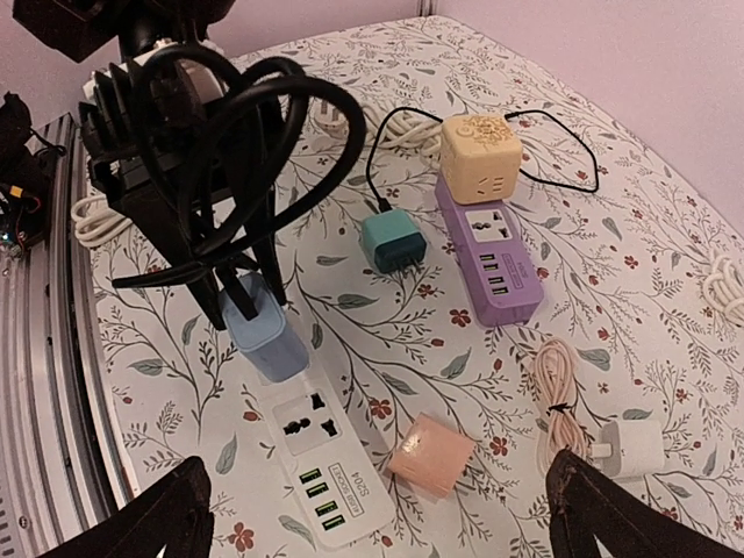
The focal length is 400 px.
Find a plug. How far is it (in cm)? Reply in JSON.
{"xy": [393, 244], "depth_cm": 31.4}
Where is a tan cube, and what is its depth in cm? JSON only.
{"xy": [481, 150], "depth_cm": 28.5}
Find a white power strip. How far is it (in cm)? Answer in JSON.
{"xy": [344, 500], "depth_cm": 20.4}
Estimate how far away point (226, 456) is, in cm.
24.1
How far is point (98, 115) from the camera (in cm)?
8.5
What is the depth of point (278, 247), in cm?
34.2
